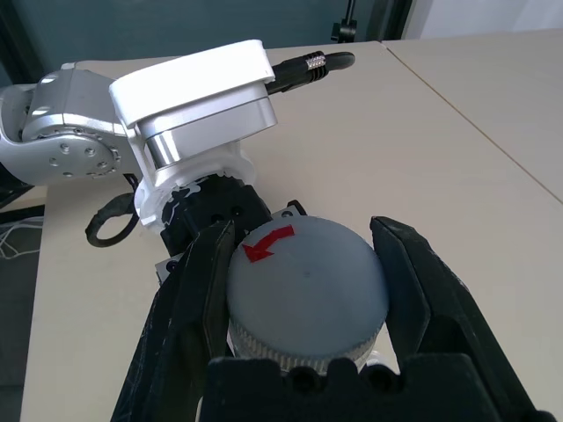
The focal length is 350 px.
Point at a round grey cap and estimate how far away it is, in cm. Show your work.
Pixel: (308, 299)
Opposite edges: (227, 294), (386, 294)
Size in the image = 386 − 227 = 159 px
True size ≈ 4.7 cm
Distance = focal length × true size / size in the image = 350 × 4.7 / 159 = 10.3 cm
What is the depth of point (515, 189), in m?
0.436
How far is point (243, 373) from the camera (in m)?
0.062
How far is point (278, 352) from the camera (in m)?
0.092
